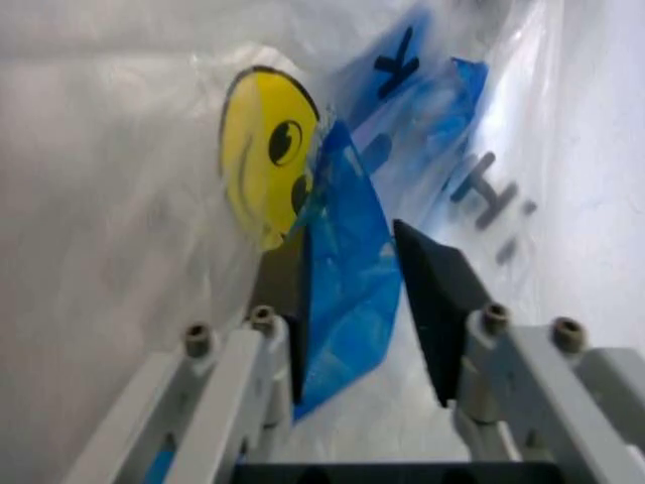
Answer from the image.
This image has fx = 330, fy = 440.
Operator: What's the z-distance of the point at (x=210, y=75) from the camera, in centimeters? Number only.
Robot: 28.6
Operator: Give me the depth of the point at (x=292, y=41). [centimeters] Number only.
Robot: 25.6
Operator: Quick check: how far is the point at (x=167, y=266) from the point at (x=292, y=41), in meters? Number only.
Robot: 0.177
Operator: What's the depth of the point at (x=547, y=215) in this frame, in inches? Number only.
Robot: 9.4
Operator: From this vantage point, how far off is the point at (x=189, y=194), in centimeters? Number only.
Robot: 27.6
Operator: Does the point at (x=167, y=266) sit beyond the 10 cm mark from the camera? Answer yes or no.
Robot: Yes.
